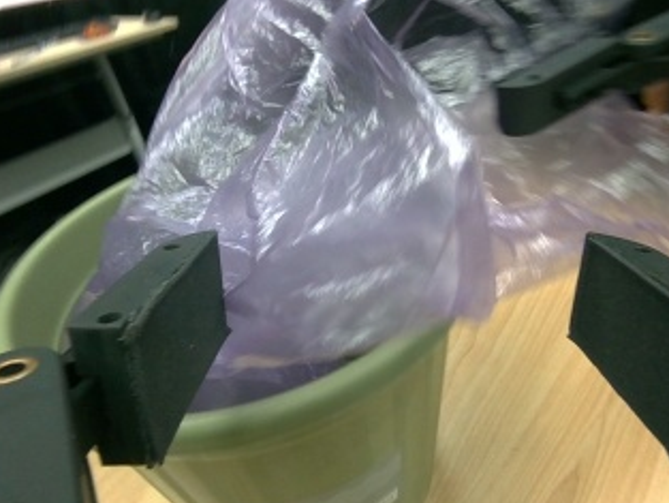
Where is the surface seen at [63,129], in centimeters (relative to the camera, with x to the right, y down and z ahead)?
(-109.8, -49.5, 193.9)

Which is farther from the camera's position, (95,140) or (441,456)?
(95,140)

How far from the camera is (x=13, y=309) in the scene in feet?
0.668

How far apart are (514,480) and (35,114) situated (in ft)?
6.940

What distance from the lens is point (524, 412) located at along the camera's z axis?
13.18 inches

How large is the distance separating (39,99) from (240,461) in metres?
2.123

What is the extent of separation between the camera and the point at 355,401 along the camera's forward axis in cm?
14.2

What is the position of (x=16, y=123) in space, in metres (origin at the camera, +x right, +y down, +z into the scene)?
(-1.196, -0.483, 1.808)

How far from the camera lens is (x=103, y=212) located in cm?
27.0

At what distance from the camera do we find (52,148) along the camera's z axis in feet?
6.040

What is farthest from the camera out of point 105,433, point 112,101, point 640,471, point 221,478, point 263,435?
point 112,101

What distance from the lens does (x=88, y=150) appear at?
1.922m

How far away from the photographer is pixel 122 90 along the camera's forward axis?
1979 millimetres

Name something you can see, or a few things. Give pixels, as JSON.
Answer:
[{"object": "bag", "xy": [336, 210]}]

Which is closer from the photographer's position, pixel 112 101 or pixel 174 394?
pixel 174 394

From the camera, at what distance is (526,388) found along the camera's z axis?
0.351 m
